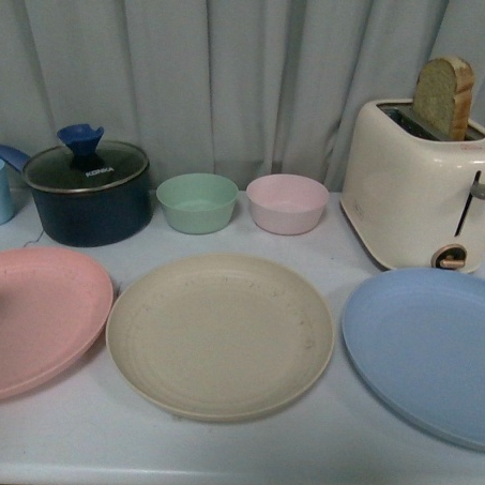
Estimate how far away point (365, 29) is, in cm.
53.7
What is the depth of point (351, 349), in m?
0.403
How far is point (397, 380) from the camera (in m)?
0.394
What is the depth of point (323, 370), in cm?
37.4
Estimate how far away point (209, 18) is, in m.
0.539
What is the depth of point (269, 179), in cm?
65.4
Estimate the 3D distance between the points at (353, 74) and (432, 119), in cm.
12.5
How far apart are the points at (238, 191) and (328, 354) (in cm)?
30.9
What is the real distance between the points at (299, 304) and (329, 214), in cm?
22.4
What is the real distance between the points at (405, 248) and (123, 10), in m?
0.453
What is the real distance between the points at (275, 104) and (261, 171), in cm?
11.5
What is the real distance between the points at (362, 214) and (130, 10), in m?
0.399
